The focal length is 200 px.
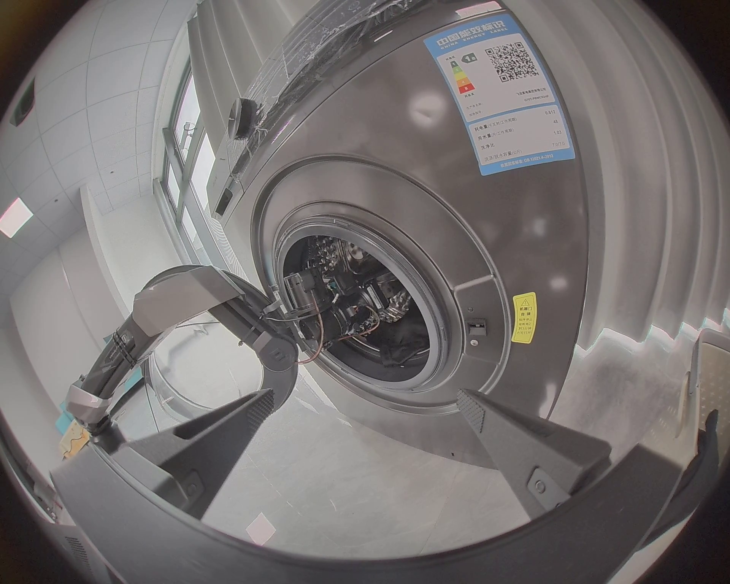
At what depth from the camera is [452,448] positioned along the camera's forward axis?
1.114ft

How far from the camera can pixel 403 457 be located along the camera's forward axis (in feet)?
1.464

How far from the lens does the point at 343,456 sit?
1.661 ft

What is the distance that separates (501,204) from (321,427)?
80.7 cm

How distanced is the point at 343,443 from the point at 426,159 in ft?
2.427

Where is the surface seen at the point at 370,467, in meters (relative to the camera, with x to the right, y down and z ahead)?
(0.014, 0.505, 0.449)

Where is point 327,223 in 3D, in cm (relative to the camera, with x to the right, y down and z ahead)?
(-4.3, -7.8, 21.8)

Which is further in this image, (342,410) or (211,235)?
(211,235)

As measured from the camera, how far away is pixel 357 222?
201 millimetres

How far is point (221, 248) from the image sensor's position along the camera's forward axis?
6.642 ft

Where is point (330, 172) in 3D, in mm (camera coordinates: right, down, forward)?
(-35, -119, 177)

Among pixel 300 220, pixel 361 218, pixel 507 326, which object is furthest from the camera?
pixel 300 220

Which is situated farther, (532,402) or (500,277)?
(532,402)

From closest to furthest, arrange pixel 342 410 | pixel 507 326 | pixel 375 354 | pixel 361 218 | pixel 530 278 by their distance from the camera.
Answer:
pixel 530 278 < pixel 507 326 < pixel 361 218 < pixel 375 354 < pixel 342 410

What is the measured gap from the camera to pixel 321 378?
533 millimetres

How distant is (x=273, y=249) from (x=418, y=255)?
0.256 meters

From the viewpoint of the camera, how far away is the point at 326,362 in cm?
46.2

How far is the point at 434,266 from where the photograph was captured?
0.585 feet

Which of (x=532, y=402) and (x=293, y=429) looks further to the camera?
(x=293, y=429)

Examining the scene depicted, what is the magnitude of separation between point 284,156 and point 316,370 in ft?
1.622

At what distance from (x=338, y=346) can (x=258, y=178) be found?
359 mm

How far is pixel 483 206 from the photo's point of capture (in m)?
0.121

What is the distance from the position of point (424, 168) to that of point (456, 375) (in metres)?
0.240
